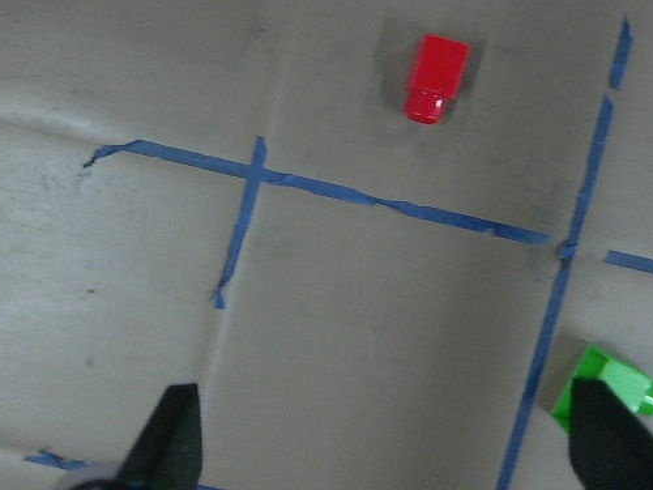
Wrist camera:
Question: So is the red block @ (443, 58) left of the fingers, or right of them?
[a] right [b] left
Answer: a

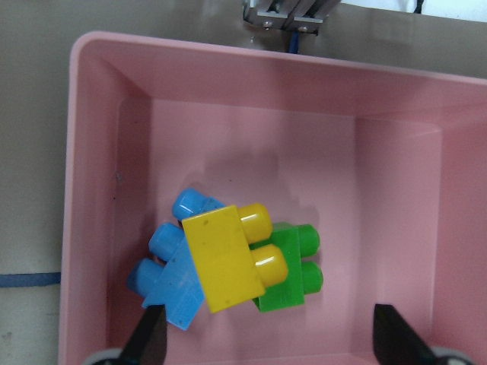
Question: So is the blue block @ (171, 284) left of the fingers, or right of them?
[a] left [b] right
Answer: a

